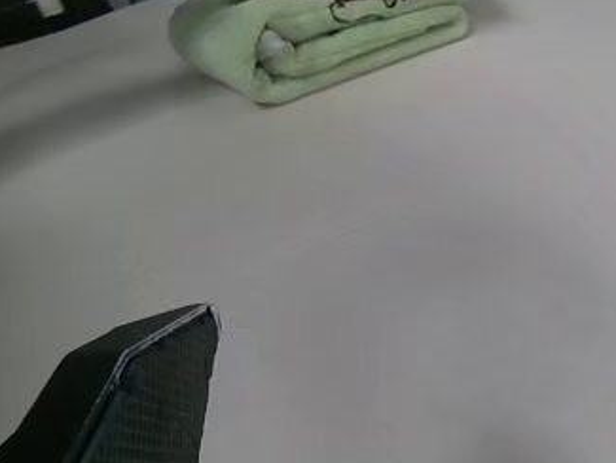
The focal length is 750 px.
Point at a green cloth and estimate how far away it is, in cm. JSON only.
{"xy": [279, 48], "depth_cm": 40.5}
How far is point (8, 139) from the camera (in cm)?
44.4
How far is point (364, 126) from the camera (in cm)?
37.9
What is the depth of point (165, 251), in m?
0.307
